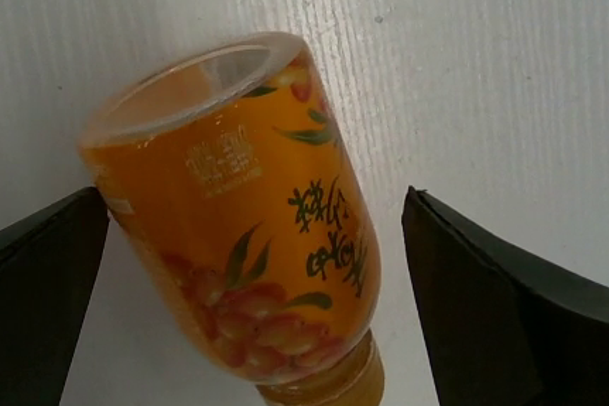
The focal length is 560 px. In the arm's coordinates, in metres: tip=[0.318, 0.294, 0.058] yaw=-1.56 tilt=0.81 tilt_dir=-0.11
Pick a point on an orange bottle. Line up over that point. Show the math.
Orange bottle: at (218, 164)
Spot straight below the gripper: (253, 200)
Error right in the picture: about -0.011 m
Error up in the picture: about 0.013 m
Picture right, in the arm's axes = (cos(yaw), sin(yaw)) = (cos(-1.56), sin(-1.56)) = (0.011, -1.000)
Picture up, in the arm's axes = (-sin(yaw), cos(yaw)) = (1.000, 0.011)
Move = error right * picture right + error up * picture up = -0.011 * (0.011, -1.000) + 0.013 * (1.000, 0.011) = (0.013, 0.011) m
Target = tip + move = (0.318, 0.294) + (0.013, 0.011) = (0.331, 0.305) m
Length of the move = sqrt(0.013^2 + 0.011^2) = 0.017 m
Already lined up (within 0.02 m)? 0.017 < 0.02, so yes
